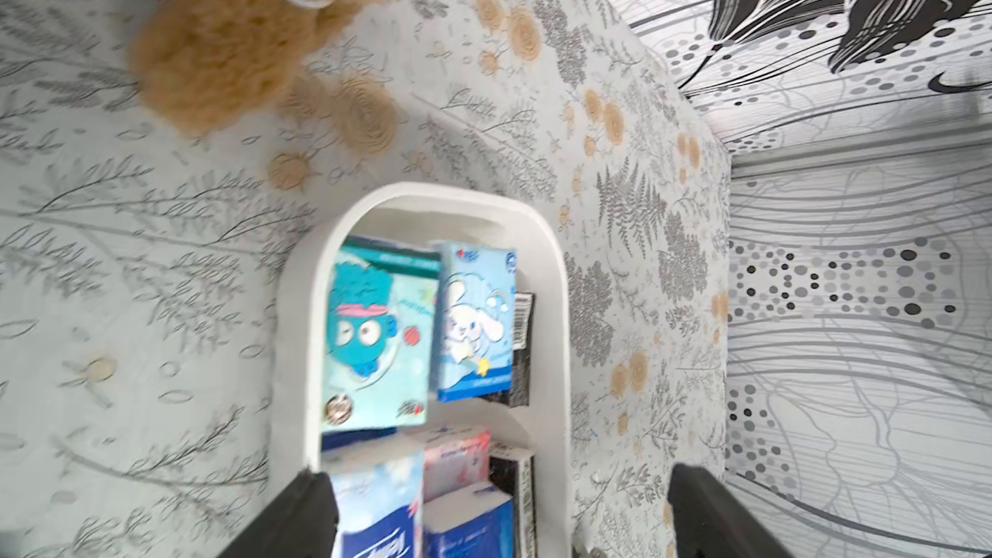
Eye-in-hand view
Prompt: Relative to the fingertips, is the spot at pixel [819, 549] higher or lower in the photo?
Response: lower

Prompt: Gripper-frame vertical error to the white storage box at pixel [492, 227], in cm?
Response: 3.5 cm down

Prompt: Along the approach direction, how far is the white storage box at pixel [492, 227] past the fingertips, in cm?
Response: 17.6 cm

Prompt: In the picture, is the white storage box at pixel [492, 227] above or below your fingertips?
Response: above

